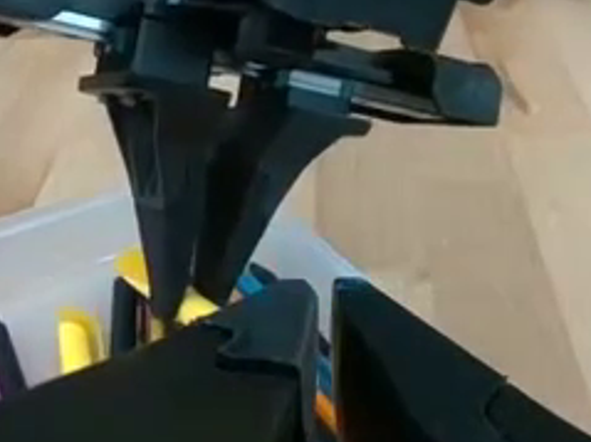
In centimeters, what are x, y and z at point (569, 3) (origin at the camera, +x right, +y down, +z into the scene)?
(18.1, -14.6, 54.4)

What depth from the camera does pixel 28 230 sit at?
318 millimetres

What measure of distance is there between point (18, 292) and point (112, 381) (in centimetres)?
27.1

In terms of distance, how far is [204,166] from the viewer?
238 millimetres

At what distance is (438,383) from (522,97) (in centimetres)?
39.8

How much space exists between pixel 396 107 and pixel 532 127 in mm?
183

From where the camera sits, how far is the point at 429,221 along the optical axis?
1.204 ft

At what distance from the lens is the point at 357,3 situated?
189mm

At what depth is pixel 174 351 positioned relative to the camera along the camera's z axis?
7.9 cm

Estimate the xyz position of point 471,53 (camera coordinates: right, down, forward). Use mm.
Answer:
(106, -103, 497)

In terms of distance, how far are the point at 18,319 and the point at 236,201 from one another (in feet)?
0.411

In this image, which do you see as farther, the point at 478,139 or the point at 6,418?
the point at 478,139

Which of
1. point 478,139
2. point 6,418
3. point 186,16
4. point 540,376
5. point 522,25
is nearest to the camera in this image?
point 6,418

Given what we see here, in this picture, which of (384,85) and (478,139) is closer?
(384,85)

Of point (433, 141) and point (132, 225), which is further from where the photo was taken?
point (433, 141)

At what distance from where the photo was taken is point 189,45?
222 mm

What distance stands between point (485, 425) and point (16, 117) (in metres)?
0.444

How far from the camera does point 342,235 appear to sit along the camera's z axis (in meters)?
0.362

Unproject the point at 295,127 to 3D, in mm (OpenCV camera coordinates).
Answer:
(-1, -28, 240)

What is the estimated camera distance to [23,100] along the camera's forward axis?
1.582 feet

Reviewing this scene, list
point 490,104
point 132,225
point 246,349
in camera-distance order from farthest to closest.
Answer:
point 132,225, point 490,104, point 246,349

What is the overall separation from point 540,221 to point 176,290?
0.610 ft

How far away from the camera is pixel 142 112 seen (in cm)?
23.9
